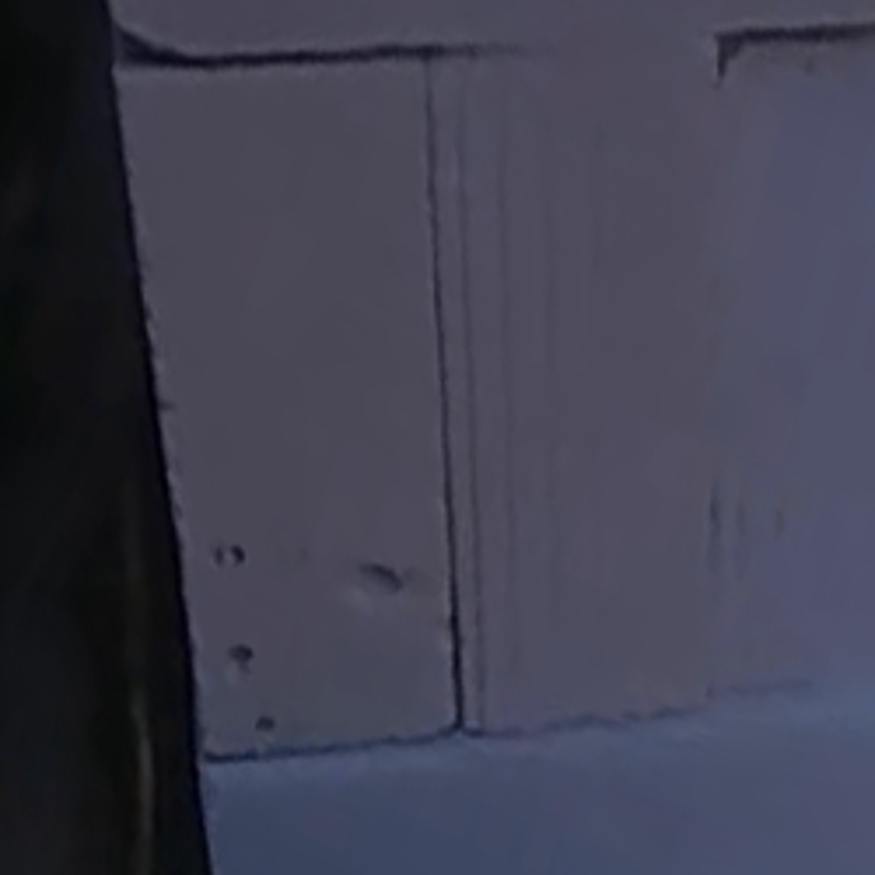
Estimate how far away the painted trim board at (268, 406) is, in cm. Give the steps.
Edges: (273, 63), (308, 748)
True size: about 17.8 cm
Apparent size = sqrt((308 - 273)^2 + (748 - 63)^2) = 686 px
Focal length: about 2100 px
Depth = focal length * true size / apparent size = 2100 * 17.8 / 686 = 54.5 cm
